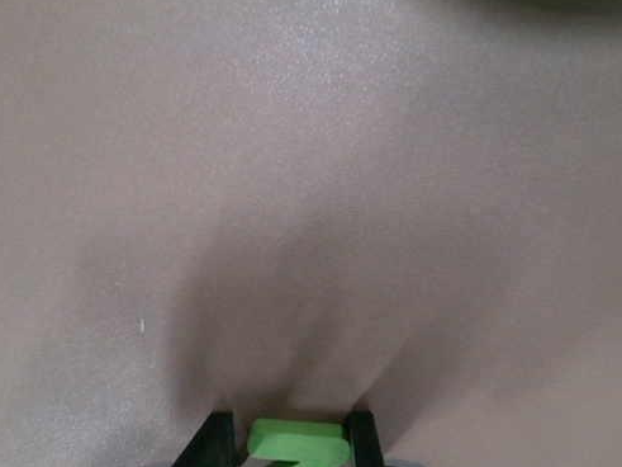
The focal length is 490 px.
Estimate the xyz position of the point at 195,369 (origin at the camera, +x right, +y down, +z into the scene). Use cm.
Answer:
(-3.5, 4.2, 15.0)

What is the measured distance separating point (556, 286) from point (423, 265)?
4.2cm

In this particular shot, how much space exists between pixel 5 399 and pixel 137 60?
11.0cm

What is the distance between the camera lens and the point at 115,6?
0.139 metres

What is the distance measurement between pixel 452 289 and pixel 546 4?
8.5cm

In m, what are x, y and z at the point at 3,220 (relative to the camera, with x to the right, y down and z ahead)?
(-0.090, -0.004, 0.145)

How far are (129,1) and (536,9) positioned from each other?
0.371 feet

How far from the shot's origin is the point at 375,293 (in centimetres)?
14.7

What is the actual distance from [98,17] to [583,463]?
20.1cm

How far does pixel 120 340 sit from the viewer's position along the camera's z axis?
14.9cm

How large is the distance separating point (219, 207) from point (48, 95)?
57mm

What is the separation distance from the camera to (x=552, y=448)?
15.3 centimetres

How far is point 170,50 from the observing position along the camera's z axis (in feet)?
0.460

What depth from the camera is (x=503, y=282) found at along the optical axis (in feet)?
0.483

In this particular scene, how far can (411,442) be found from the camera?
0.500 feet

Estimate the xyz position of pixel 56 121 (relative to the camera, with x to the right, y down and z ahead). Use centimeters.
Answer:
(-7.3, -3.2, 14.2)

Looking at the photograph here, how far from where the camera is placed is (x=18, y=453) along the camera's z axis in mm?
152

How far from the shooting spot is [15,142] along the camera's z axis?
0.143 m
